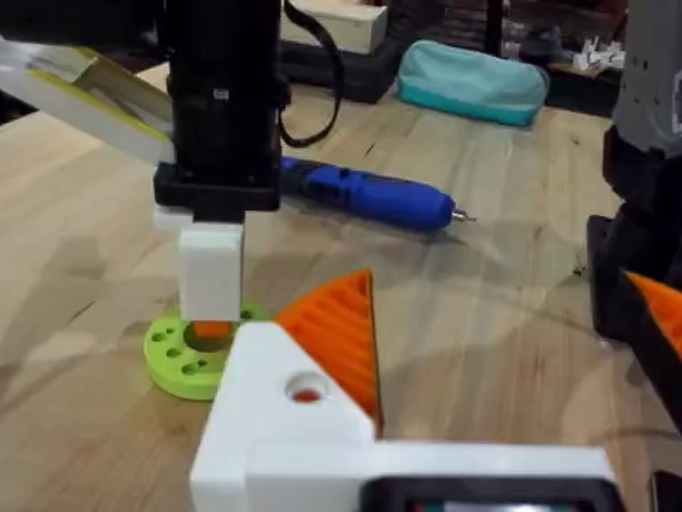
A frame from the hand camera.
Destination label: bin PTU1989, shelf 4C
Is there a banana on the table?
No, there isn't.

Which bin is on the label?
PTU1989

Tell me how much more distant point (499, 66) is than point (12, 471).
Around 50.3 cm

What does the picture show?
A robot gripper with white and orange parts is over a wooden table with a green ring, a blue screwdriver and a teal pouch.

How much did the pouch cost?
I can't tell its price from the photo.

Which is closer to the camera if you compare point (618, 373) and point (341, 187)?
Point (618, 373)

Find the distance between the teal pouch at pixel (469, 81) and the camera.
Around 80.6 cm

So is the screwdriver at pixel (368, 195) further from the camera than 110 cm, would you say?
No

